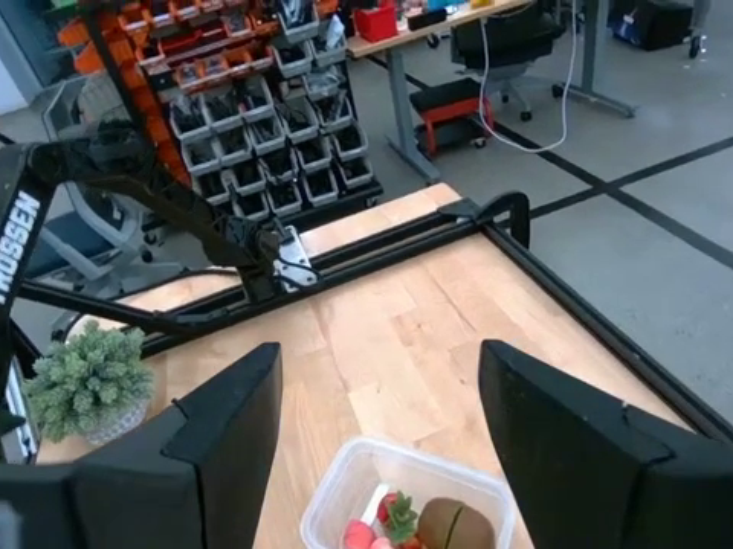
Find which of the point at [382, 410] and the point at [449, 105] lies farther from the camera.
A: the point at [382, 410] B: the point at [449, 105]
B
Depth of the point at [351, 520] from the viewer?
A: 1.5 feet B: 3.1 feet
A
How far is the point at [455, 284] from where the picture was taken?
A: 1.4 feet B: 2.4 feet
B
